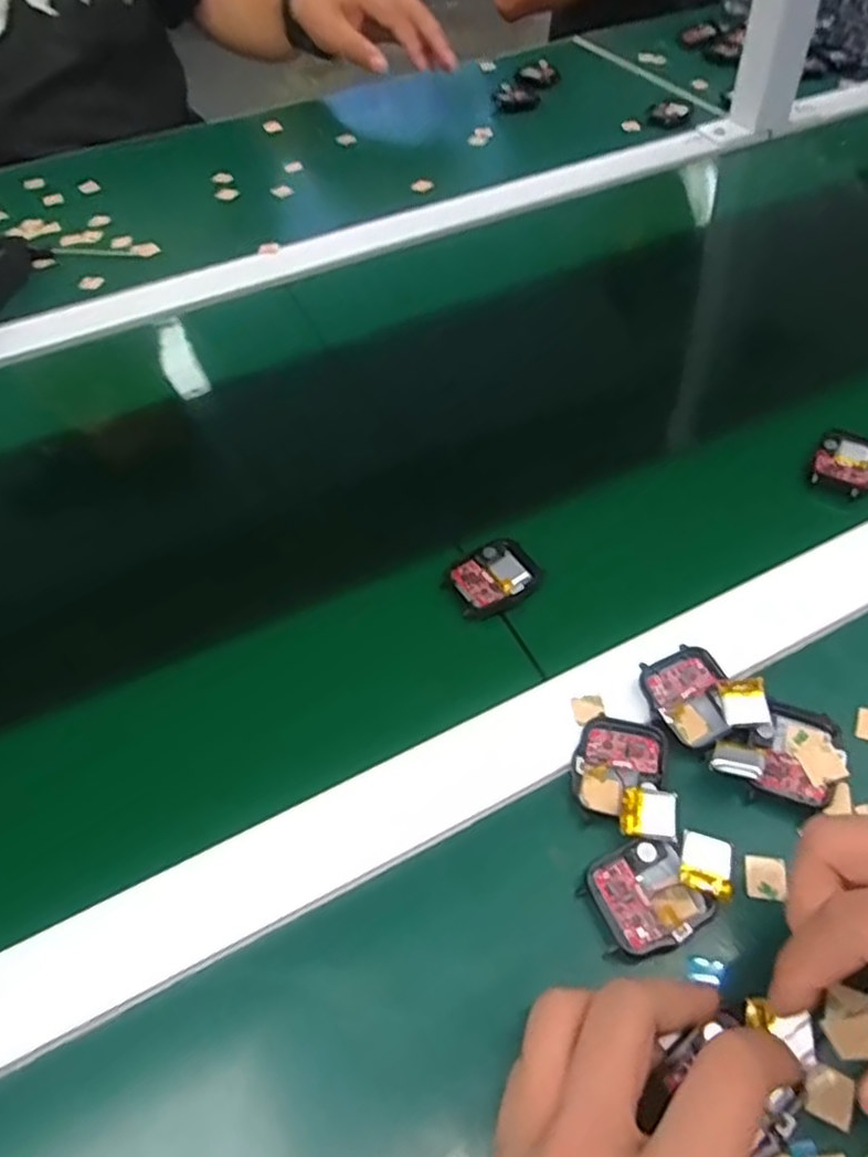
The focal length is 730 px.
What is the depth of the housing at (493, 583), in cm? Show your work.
Edges: (460, 600), (529, 557)
Physical span ≈ 4.2 cm
Span in the image = √((529 − 460)² + (600 − 557)²) = 81 px
Distance from the camera = focal length × physical span / span in the image = 730 × 4.2 / 81 = 37.9 cm
